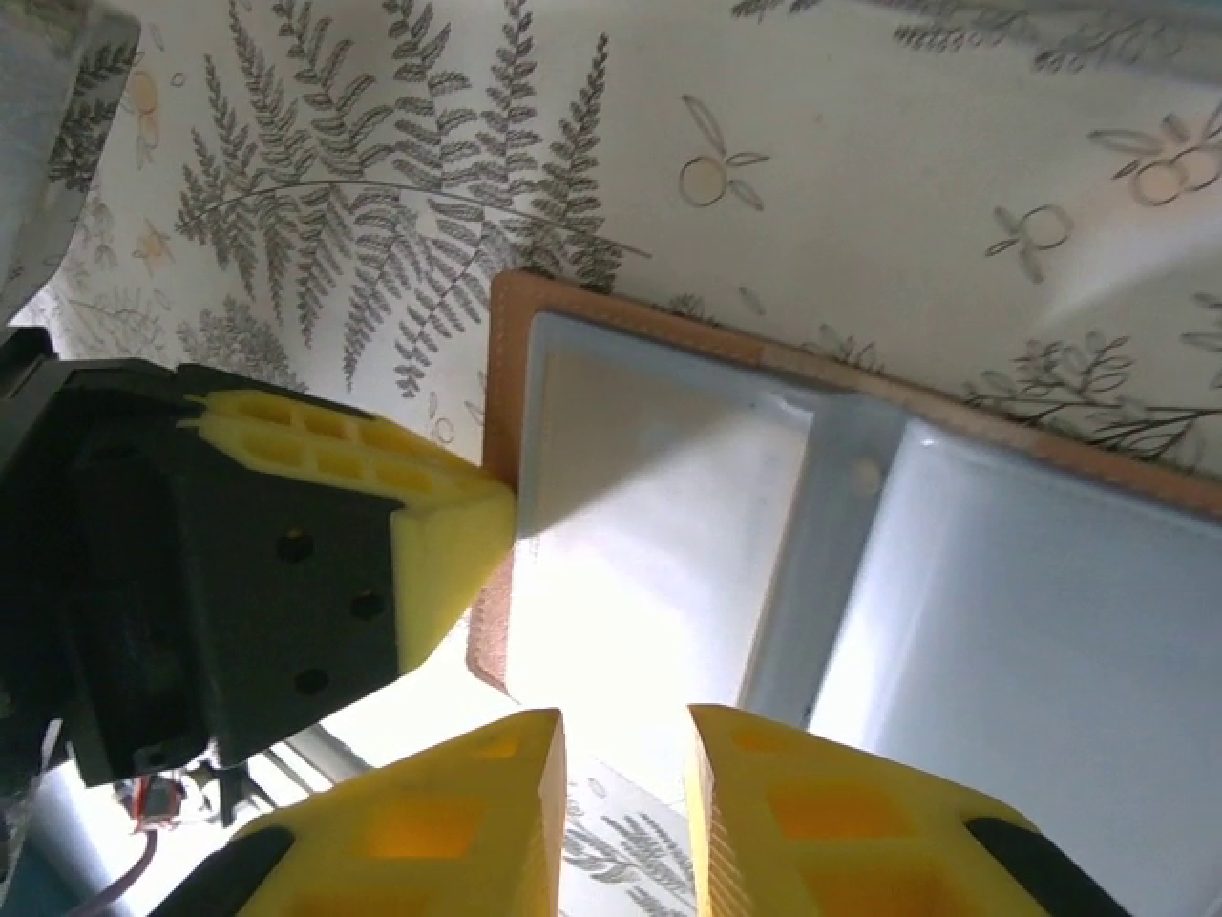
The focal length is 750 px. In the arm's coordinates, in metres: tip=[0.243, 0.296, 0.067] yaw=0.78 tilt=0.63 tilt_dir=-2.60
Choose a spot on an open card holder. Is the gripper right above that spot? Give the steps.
Open card holder: at (659, 501)
Going straight down, the gripper lands at: (771, 601)
Gap right in the picture ~ -0.022 m
Gap up in the picture ~ 0.015 m
Picture right, in the arm's axes = (cos(yaw), sin(yaw)) = (cos(0.78), sin(0.78)) = (0.711, 0.703)
Picture up, in the arm's axes = (-sin(yaw), cos(yaw)) = (-0.703, 0.711)
Move = gap right * picture right + gap up * picture up = -0.022 * (0.711, 0.703) + 0.015 * (-0.703, 0.711) = (-0.026, -0.005) m
Goal = tip + move = (0.243, 0.296) + (-0.026, -0.005) = (0.217, 0.291) m
Length of the move = sqrt((-0.026)**2 + (-0.005)**2) = 0.026 m
Lined up (within 0.02 m)? 0.026 >= 0.02, so no
